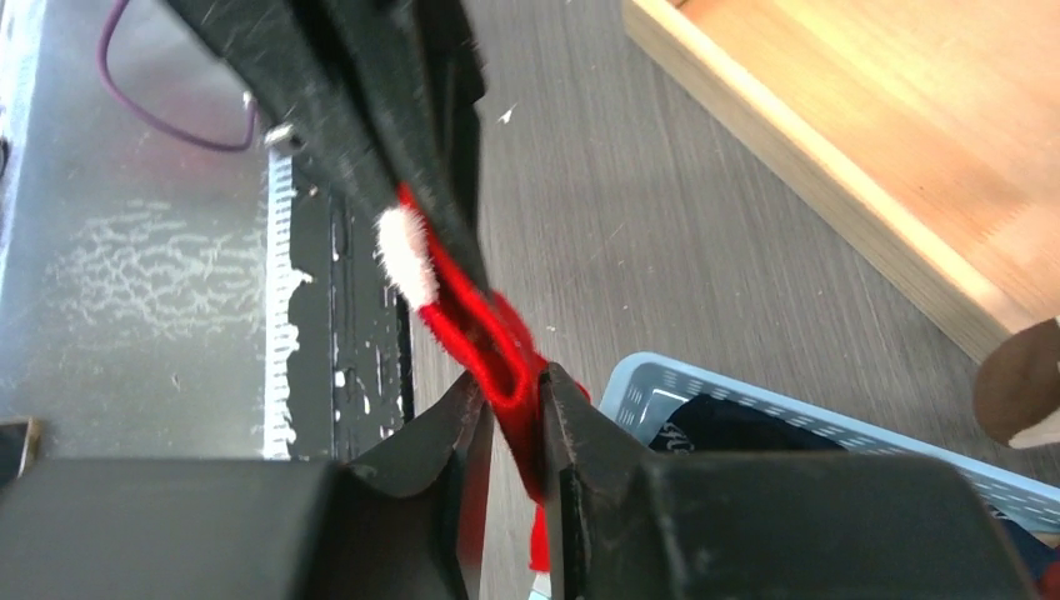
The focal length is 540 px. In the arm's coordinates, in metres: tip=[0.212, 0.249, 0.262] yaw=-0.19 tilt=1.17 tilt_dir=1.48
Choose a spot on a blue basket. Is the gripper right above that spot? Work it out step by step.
Blue basket: at (653, 384)
Spot straight below the gripper: (512, 372)
Gap right in the picture ≈ 0.038 m
Gap up in the picture ≈ 0.025 m (as if seen from straight overhead; perspective puts the point's pixel below the landing spot)
Picture right, in the arm's axes = (cos(yaw), sin(yaw)) = (cos(-0.19), sin(-0.19)) = (0.982, -0.189)
Picture up, in the arm's axes = (-sin(yaw), cos(yaw)) = (0.189, 0.982)
Move = gap right * picture right + gap up * picture up = 0.038 * (0.982, -0.189) + 0.025 * (0.189, 0.982) = (0.042, 0.017) m
New position = tip + move = (0.212, 0.249) + (0.042, 0.017) = (0.254, 0.266) m
Distance to move = sqrt(0.042^2 + 0.017^2) = 0.045 m
Lined up (within 0.02 m)? 0.045 >= 0.02, so no
